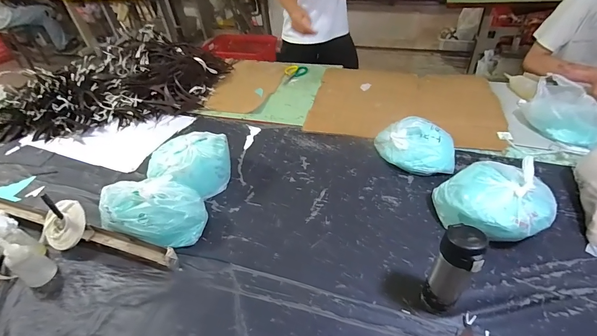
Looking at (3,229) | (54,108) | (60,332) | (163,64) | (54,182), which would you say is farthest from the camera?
(163,64)

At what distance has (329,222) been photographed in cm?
83.7

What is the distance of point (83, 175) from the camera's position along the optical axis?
42.49 inches

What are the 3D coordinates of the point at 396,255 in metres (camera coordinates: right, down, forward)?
(0.235, 0.210, 0.751)

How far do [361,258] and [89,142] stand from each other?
1.190 metres

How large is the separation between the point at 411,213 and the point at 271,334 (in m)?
0.472

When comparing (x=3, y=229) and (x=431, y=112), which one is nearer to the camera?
(x=3, y=229)

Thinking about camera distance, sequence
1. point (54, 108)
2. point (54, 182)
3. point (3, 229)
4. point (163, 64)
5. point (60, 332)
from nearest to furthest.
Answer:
point (60, 332) → point (3, 229) → point (54, 182) → point (54, 108) → point (163, 64)

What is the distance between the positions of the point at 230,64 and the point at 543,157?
4.876 feet

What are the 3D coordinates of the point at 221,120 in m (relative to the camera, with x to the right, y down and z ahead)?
(-0.315, -0.194, 1.286)

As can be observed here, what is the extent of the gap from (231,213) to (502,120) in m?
0.999

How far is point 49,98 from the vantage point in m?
1.232

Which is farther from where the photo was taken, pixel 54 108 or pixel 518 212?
pixel 54 108

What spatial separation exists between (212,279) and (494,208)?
0.663m

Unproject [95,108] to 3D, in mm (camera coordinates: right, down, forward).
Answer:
(-842, -249, 1299)

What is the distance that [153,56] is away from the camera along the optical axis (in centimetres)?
142.2

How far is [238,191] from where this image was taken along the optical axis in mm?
963

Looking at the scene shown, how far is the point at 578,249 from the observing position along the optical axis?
73.5 centimetres

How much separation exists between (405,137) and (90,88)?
1.253m

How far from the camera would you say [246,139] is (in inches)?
45.88

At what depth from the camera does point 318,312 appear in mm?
658

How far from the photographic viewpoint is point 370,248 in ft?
2.537

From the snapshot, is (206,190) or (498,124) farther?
(498,124)
